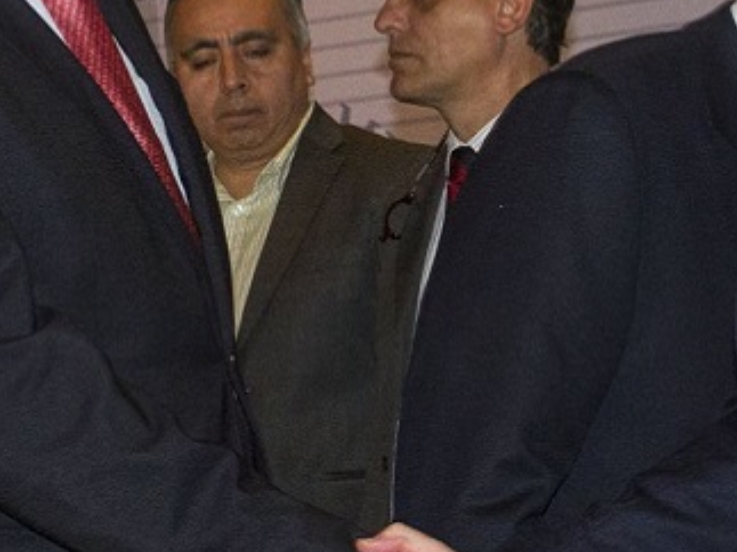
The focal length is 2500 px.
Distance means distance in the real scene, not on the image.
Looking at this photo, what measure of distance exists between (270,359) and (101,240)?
2.56 meters

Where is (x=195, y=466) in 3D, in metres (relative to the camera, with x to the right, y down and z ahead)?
(-0.16, 0.17, 2.30)

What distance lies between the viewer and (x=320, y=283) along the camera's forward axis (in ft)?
16.1

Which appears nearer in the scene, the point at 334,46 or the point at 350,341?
the point at 350,341

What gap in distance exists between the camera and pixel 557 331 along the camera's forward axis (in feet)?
8.36

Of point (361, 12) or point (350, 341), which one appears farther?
point (361, 12)

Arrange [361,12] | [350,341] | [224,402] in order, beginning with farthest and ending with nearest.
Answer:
[361,12]
[350,341]
[224,402]

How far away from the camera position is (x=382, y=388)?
4749mm

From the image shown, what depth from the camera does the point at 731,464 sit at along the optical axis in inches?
102

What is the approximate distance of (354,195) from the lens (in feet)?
16.5

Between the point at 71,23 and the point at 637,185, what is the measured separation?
604 millimetres

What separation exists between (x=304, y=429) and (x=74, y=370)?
2577 mm

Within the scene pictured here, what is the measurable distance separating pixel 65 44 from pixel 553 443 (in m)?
0.65

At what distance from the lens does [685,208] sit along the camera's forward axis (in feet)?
8.56

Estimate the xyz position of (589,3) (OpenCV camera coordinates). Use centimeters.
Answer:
(48, -59, 535)

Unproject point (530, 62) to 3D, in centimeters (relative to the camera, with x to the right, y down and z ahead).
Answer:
(31, -41, 482)

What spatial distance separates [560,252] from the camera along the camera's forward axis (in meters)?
2.56

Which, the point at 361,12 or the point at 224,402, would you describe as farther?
the point at 361,12

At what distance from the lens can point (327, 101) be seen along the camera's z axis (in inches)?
231

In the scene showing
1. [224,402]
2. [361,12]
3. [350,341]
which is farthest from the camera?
[361,12]

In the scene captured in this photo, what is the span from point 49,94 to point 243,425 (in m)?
0.39

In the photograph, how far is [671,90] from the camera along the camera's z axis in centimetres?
264

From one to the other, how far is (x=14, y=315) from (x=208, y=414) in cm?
24
